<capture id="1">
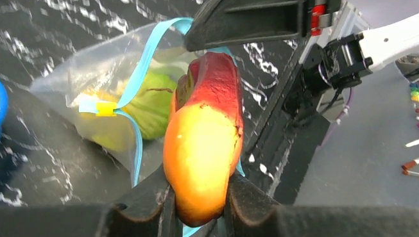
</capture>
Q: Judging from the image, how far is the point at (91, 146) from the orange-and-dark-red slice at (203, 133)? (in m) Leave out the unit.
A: 0.37
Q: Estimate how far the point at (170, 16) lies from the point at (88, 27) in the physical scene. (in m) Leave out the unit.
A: 0.15
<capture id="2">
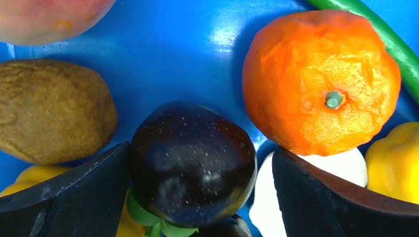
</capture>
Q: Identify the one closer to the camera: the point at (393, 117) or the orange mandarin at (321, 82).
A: orange mandarin at (321, 82)
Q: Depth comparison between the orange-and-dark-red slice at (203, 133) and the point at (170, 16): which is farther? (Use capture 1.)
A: point at (170, 16)
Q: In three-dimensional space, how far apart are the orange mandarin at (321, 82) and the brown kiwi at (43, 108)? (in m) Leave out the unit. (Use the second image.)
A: 0.12
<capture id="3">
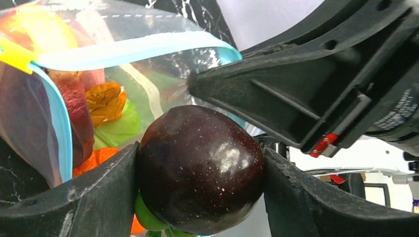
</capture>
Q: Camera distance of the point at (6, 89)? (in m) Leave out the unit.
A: 0.15
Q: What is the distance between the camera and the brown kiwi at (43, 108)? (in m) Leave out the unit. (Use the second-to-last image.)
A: 0.12
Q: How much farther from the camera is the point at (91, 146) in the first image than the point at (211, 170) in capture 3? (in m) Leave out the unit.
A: 0.30
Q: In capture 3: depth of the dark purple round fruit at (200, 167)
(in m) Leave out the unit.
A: 0.11
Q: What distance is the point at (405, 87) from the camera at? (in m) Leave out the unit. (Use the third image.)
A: 0.15
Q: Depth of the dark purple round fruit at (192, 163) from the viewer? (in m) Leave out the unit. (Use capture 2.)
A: 0.11
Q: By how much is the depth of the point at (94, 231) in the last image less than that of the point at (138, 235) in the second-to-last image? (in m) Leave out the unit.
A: 0.05
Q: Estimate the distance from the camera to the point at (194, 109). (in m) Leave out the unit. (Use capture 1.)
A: 0.10
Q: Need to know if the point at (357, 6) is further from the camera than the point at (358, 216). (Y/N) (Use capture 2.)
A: Y
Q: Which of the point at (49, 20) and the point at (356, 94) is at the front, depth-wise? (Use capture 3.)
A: point at (49, 20)
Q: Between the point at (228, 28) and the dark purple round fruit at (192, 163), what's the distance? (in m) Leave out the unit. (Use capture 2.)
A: 0.08
